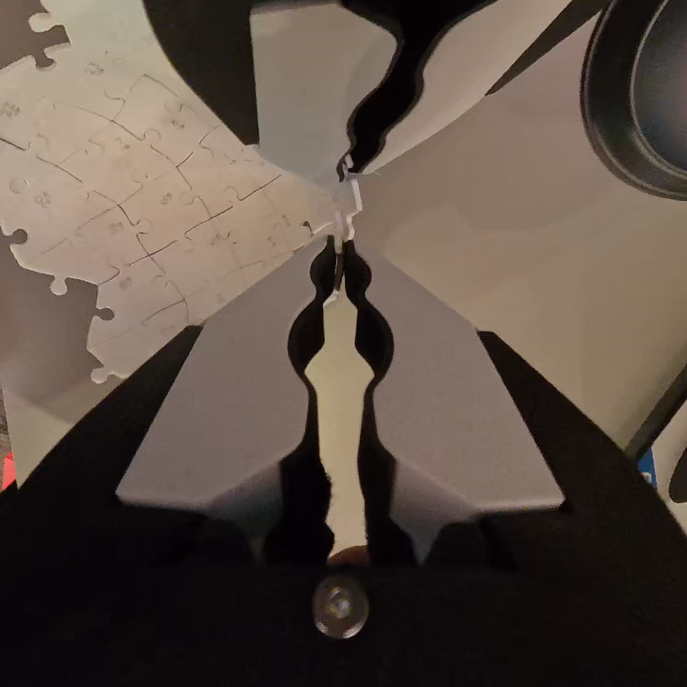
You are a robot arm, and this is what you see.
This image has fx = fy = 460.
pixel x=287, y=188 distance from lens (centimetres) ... 17.5
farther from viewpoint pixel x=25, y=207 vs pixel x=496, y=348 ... pixel x=25, y=207
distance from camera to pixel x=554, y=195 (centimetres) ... 17.2
